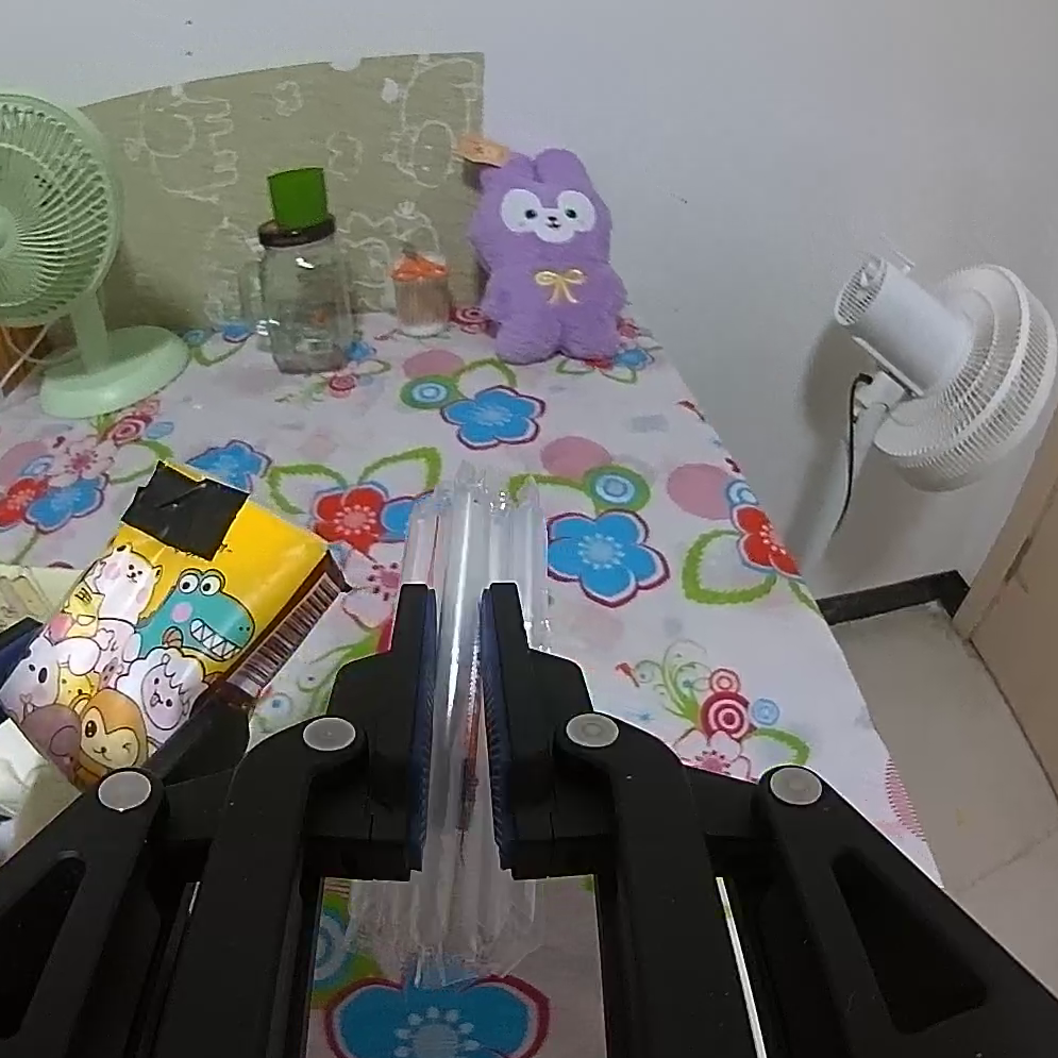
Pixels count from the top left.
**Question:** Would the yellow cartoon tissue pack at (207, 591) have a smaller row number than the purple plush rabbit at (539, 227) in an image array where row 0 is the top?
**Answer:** no

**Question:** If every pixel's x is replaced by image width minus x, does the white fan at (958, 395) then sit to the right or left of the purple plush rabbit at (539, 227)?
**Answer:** left

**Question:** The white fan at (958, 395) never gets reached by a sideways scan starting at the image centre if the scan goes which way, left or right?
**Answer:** left

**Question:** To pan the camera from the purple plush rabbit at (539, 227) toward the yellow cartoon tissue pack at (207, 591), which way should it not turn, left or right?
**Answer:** right

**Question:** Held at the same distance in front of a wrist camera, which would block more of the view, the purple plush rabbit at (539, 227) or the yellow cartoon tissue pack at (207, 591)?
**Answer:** the purple plush rabbit

